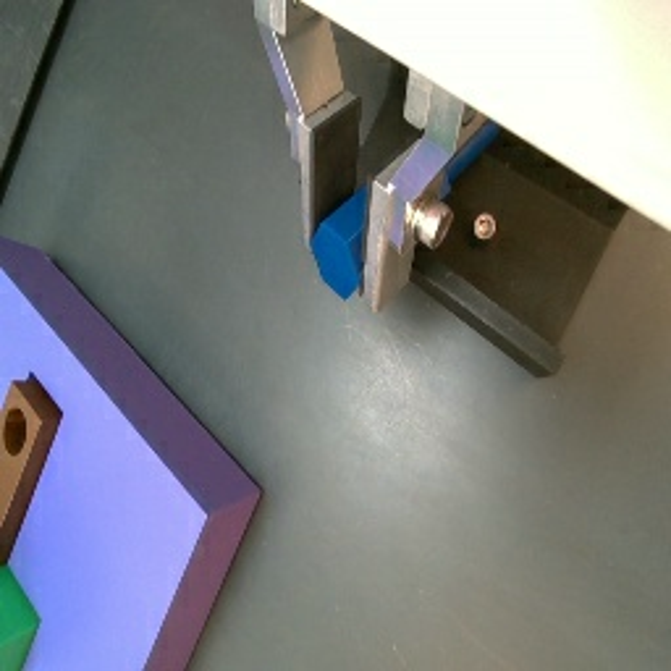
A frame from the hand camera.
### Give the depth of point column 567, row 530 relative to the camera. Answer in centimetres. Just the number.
18.1

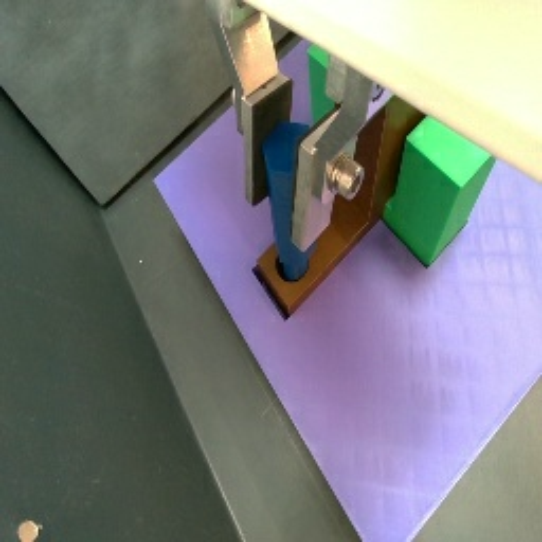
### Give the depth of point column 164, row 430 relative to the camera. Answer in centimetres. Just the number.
21.2

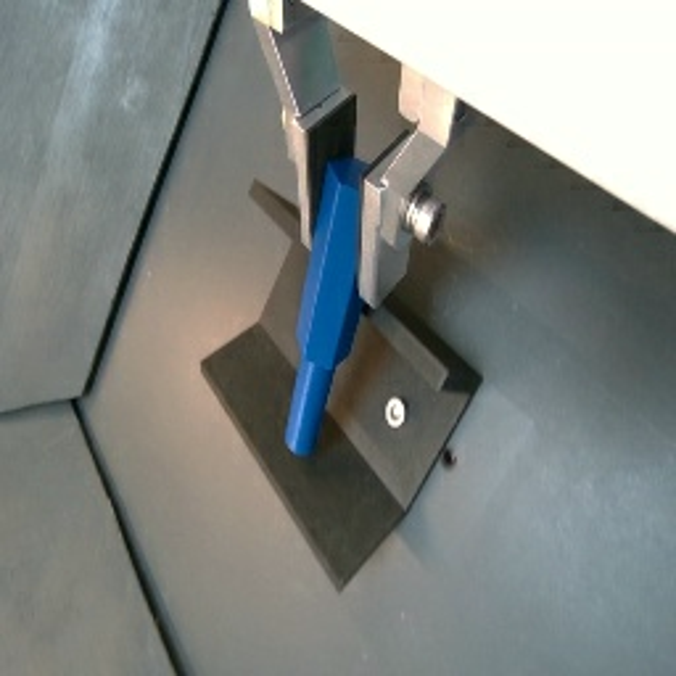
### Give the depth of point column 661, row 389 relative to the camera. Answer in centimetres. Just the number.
14.7

